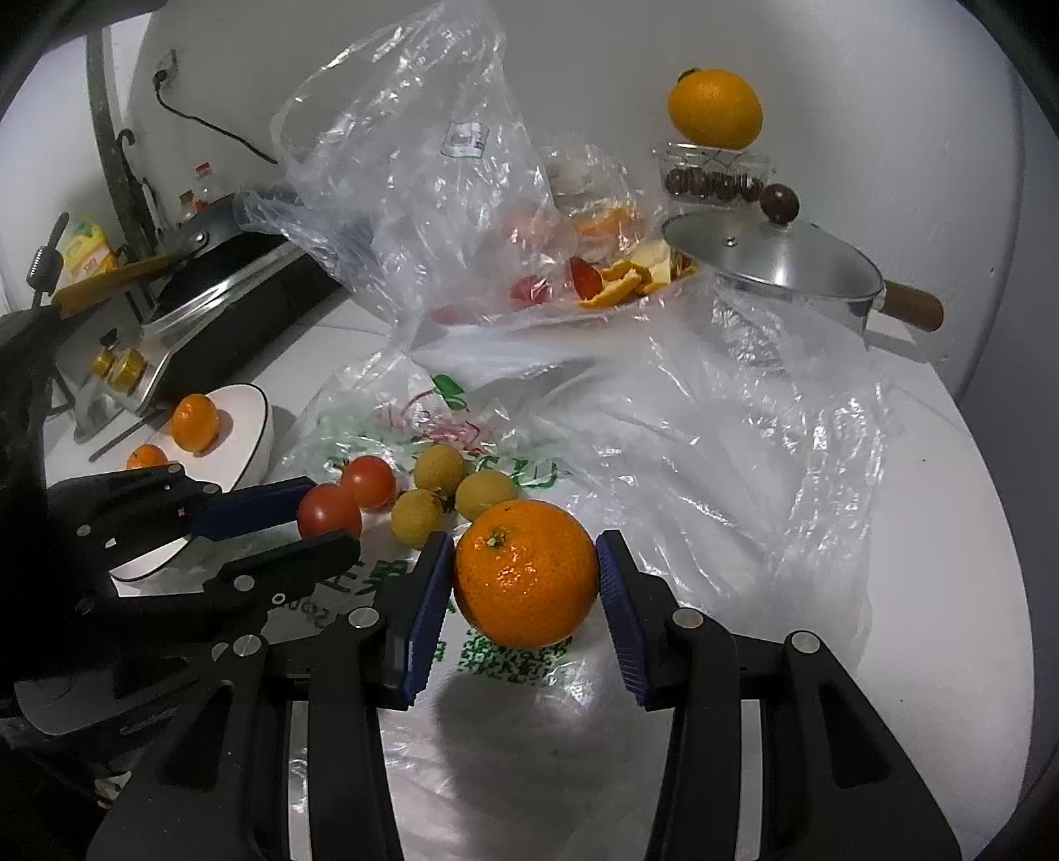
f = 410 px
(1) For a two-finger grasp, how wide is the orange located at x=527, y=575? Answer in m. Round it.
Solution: about 0.04 m
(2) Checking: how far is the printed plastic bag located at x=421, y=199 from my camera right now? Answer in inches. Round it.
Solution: about 10 in
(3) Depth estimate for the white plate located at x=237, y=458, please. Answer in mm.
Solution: about 234 mm
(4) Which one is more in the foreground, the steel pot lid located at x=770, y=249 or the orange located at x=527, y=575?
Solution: the orange
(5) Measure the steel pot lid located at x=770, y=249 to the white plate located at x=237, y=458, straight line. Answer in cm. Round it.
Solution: about 38 cm
